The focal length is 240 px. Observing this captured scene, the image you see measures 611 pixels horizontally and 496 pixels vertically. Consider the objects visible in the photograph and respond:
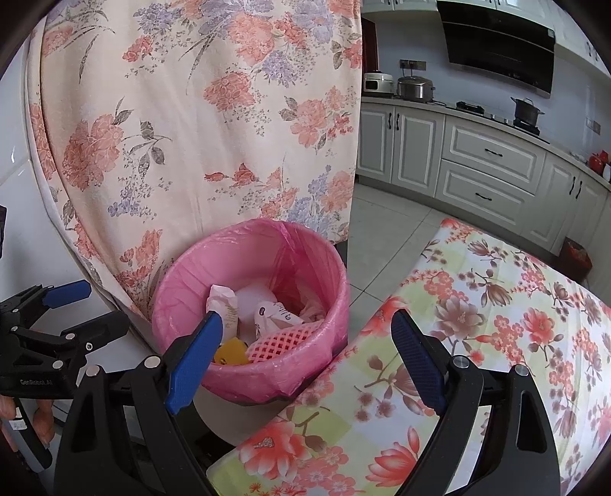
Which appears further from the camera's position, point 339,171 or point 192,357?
point 339,171

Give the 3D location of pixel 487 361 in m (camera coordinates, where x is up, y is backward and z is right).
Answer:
(-0.140, -0.210, 0.231)

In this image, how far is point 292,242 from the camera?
341 millimetres

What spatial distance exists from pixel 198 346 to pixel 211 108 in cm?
36.2

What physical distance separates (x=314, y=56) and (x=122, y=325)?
54.5 centimetres

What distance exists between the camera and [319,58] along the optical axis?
0.381 metres

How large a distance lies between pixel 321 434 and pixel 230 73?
1.624 ft

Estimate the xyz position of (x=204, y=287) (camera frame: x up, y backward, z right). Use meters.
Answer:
(-0.057, -0.351, -0.165)

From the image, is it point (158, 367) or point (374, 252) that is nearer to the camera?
point (158, 367)

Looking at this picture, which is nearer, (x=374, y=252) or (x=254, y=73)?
(x=254, y=73)

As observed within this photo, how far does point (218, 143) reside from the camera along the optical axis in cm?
34.2

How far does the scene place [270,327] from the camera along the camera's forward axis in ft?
1.057

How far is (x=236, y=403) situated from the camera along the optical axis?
0.247 metres

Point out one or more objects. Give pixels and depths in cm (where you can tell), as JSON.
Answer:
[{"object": "pot", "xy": [527, 108]}, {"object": "floral curtain", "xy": [214, 114], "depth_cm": 31.1}, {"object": "floral cloth", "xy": [477, 324], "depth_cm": 25.5}, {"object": "yellow scrap", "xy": [231, 351], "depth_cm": 30.5}, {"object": "pink liner", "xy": [214, 263], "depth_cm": 35.5}, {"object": "pink foam fruit net", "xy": [283, 339]}]

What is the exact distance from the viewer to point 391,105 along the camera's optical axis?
1384 mm

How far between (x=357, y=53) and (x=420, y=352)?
0.646 meters

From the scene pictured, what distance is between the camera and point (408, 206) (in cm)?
166.9

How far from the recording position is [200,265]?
1.100ft
